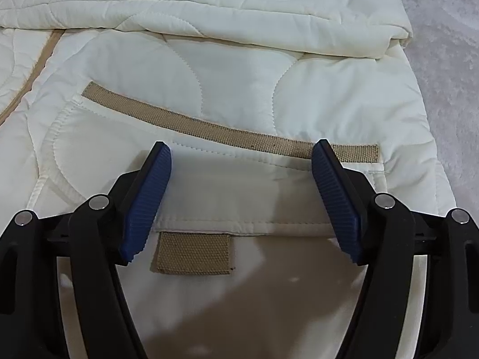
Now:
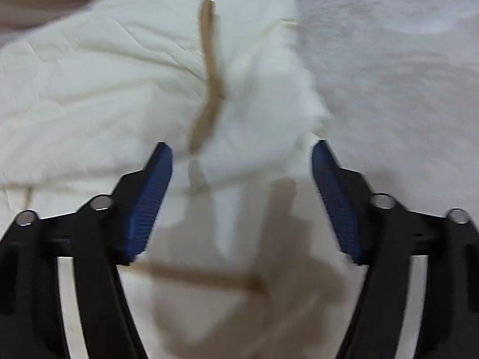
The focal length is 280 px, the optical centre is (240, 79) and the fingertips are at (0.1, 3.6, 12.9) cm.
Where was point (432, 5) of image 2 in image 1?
[473, 9]
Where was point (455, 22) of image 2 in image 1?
out of view
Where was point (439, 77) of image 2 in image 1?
[475, 56]
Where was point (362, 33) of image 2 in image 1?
[427, 3]
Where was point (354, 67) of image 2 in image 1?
[422, 22]
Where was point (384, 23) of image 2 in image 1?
[441, 5]
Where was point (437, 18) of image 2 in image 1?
[475, 19]
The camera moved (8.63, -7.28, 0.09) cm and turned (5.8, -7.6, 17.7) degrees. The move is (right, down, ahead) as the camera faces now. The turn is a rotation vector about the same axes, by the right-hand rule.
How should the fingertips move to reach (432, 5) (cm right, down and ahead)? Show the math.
In image 1: (473, 9)
Lens distortion: too large to triangulate
Depth by eye ≈ 20.2 cm
Right of the camera ≈ 17.3 cm
Down from the camera ≈ -6.7 cm
From the fingertips = (right, down, depth) − fingertips = (17.3, -6.7, 20.2) − (0.1, 3.6, 12.9) = (17.2, -10.3, 7.3) cm
Between the fingers? no
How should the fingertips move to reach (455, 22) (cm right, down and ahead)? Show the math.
In image 1: out of view, so can't triangulate
Depth by eye ≈ 18.5 cm
Right of the camera ≈ 18.5 cm
Down from the camera ≈ -4.9 cm
From the fingertips = (right, down, depth) − fingertips = (18.5, -4.9, 18.5) − (0.1, 3.6, 12.9) = (18.4, -8.5, 5.6) cm
Between the fingers? no
